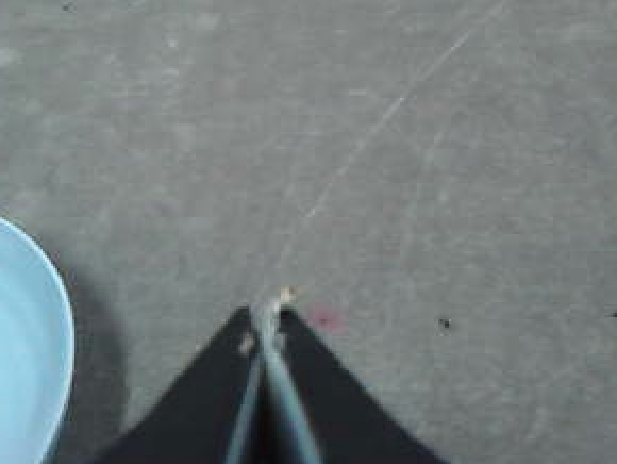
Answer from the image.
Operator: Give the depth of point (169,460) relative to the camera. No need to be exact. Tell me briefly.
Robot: In camera coordinates, point (169,460) has a depth of 0.09 m.
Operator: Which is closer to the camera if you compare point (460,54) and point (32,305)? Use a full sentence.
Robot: In this photo, of point (460,54) and point (32,305), the one closer to the camera is point (32,305).
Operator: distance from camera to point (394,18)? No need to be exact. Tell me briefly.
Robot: The depth of point (394,18) is 0.46 m.
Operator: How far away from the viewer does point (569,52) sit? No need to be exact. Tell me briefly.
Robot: Point (569,52) has a depth from the camera of 0.42 m.
